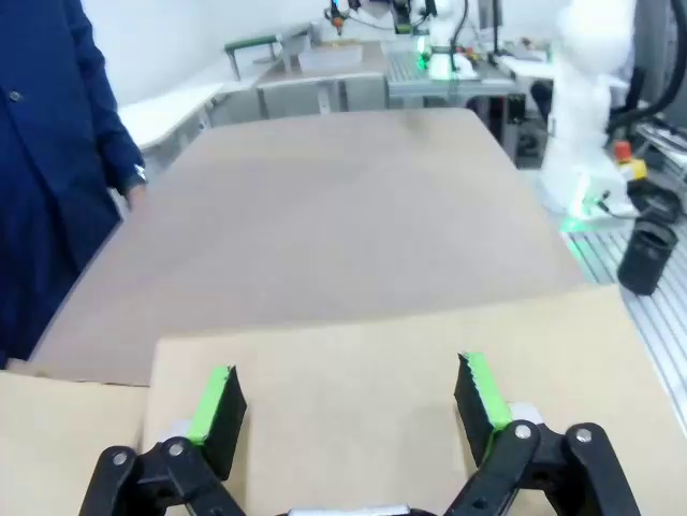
| the point at 98,157 distance from viewpoint | 52.6 cm |
| range the point at 290,119 to the point at 576,428 | 78.3 cm |
| the point at 428,206 vs the point at 589,113 nearer | the point at 428,206 |
| camera depth of the point at 476,62 | 168.0 cm |
| farther from lens, the point at 290,119 or the point at 321,306 | the point at 290,119 |
